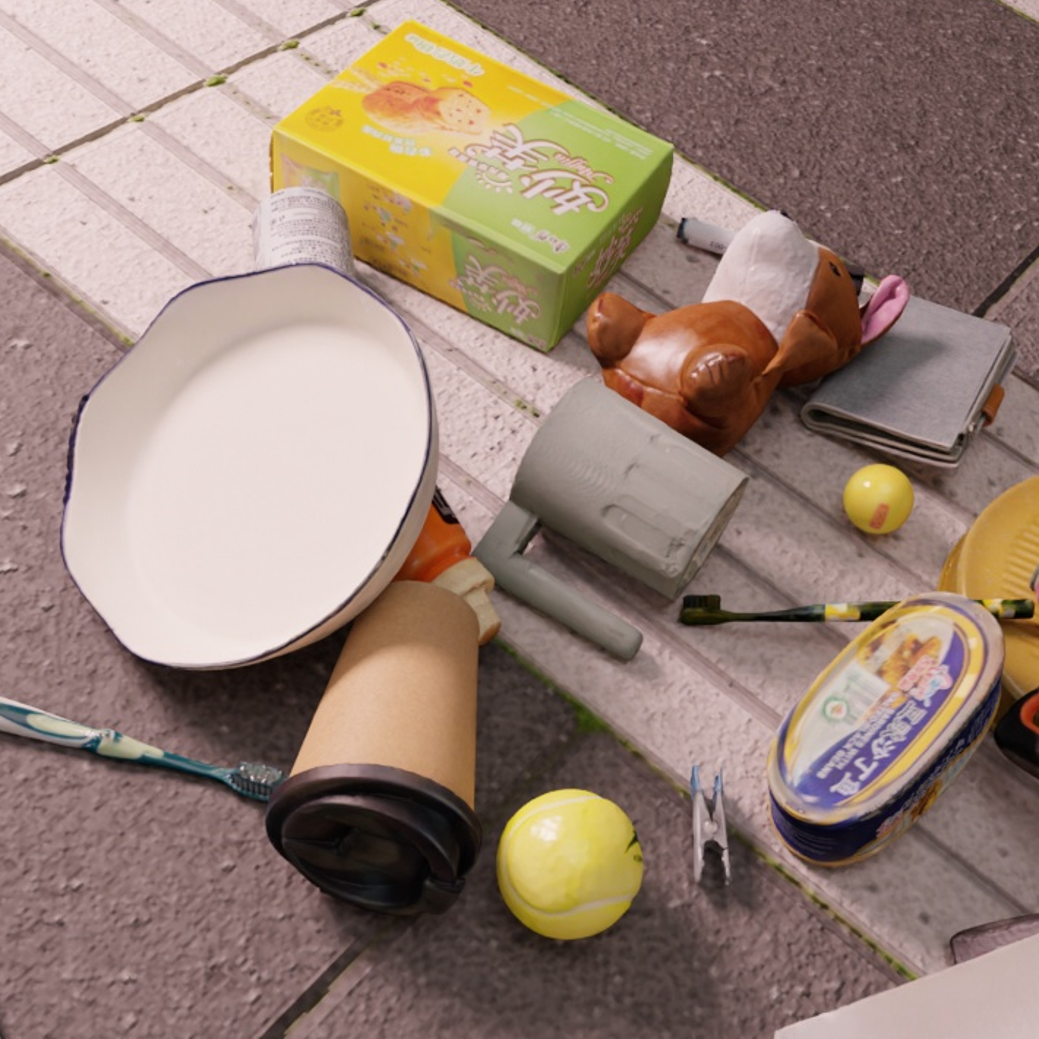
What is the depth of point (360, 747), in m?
0.56
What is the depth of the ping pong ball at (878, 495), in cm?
77.5
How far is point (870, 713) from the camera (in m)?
0.64
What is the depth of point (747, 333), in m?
0.73
